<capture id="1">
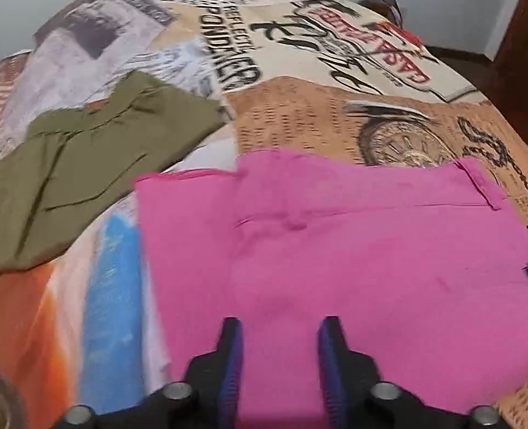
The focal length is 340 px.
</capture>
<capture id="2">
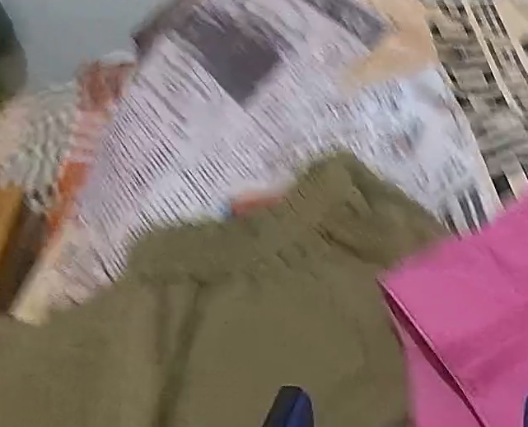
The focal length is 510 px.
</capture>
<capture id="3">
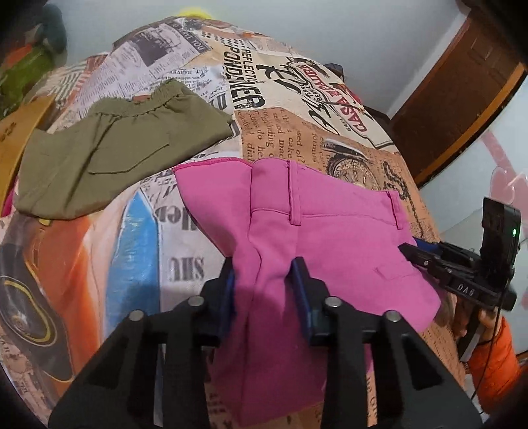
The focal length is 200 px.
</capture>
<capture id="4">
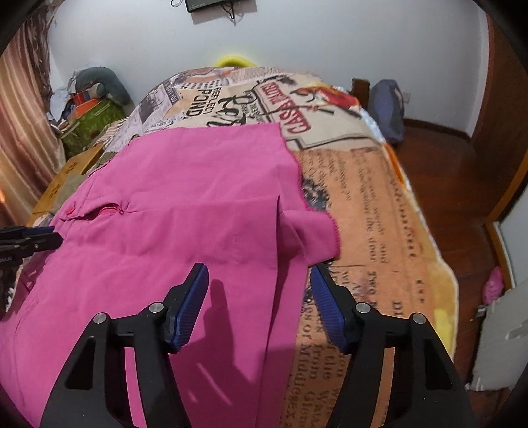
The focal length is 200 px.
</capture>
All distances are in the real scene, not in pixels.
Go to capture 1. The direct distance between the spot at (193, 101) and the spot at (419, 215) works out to 234 mm.
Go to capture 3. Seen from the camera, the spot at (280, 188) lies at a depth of 140 mm.
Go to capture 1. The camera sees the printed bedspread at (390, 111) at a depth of 287 mm.
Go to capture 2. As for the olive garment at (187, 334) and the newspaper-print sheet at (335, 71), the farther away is the newspaper-print sheet.
